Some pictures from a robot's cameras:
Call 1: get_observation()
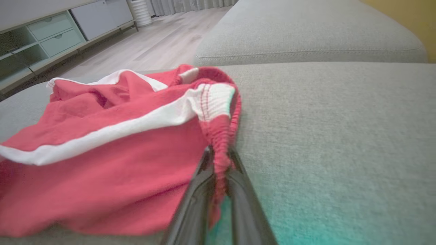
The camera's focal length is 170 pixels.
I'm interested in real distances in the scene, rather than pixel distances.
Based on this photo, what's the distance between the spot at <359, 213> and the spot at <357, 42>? ~40.5 centimeters
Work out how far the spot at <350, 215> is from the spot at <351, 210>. ~0.3 centimeters
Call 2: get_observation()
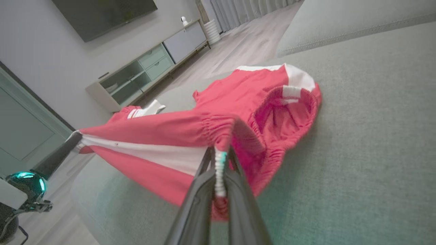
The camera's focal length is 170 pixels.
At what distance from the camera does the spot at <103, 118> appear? ~201.8 centimeters
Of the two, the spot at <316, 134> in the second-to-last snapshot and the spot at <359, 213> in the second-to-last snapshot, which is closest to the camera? the spot at <359, 213> in the second-to-last snapshot
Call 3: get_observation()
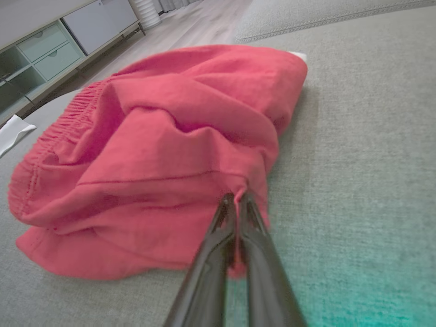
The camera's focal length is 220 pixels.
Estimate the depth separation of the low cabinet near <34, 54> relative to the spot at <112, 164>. ~166.2 centimeters
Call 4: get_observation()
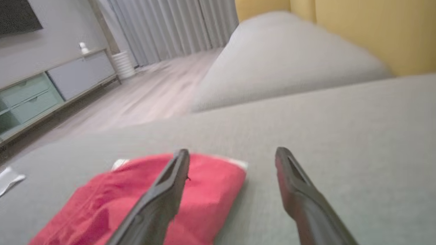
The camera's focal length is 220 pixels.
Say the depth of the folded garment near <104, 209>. ~16.7 centimeters
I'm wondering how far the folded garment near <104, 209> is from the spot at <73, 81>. ~263.8 centimeters
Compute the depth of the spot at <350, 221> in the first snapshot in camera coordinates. ~8.4 centimeters
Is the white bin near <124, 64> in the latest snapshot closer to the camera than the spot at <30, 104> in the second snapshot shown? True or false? false
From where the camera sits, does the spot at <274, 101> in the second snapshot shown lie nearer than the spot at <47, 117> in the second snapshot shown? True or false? true
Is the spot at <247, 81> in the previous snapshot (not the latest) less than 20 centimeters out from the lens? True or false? true
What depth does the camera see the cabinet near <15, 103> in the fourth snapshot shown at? ~179.7 centimeters
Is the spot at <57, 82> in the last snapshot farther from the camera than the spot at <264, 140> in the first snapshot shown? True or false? true
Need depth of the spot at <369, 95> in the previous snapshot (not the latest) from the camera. ~14.0 centimeters
